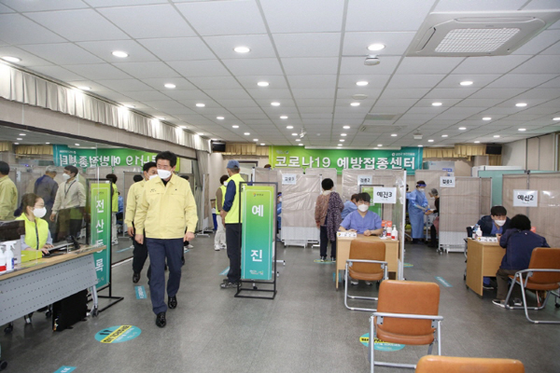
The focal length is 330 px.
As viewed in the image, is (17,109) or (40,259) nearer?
(40,259)

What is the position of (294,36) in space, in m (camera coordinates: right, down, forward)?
(0.16, -1.61, 3.56)

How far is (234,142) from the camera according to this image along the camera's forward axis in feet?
43.4

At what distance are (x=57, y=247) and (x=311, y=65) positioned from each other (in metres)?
3.70

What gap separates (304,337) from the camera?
11.1ft

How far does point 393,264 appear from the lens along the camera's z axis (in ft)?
15.9

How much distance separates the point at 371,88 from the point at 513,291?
385 cm

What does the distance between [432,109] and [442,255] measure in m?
3.47

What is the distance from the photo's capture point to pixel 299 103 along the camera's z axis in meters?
6.60

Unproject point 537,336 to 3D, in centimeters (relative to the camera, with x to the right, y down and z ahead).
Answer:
(277, 162, 358)

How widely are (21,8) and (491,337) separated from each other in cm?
567

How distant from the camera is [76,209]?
12.6ft

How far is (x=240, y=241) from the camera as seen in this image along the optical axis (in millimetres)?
4664

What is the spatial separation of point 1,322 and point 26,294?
300 mm

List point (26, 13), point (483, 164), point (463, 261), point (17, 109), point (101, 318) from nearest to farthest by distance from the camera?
point (26, 13), point (101, 318), point (17, 109), point (463, 261), point (483, 164)

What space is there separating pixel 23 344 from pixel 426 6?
4.81 m

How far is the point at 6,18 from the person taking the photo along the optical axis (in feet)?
10.6

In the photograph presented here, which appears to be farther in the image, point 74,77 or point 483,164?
point 483,164

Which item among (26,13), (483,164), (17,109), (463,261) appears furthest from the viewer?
(483,164)

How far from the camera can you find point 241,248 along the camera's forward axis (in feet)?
15.4

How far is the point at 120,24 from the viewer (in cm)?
337

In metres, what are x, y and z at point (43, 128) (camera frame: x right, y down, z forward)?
(-3.69, -0.91, 5.18)

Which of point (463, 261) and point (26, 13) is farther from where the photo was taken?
point (463, 261)
